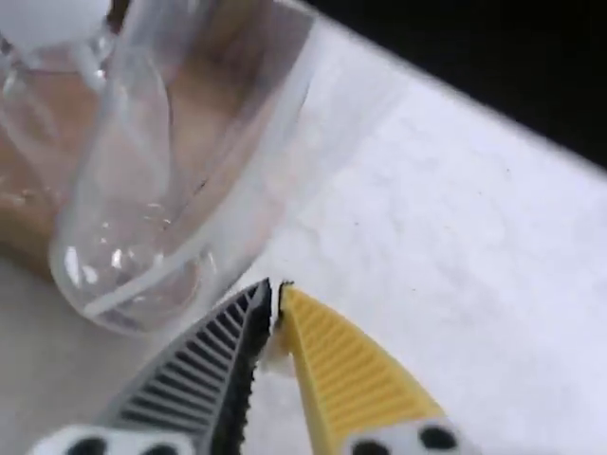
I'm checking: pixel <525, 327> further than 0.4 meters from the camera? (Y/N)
N

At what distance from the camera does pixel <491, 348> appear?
19.2 centimeters

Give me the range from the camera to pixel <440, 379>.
18.1 centimeters

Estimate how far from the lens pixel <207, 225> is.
20.3 centimeters

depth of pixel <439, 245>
21.9 centimeters

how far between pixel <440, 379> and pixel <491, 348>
3.1 centimeters

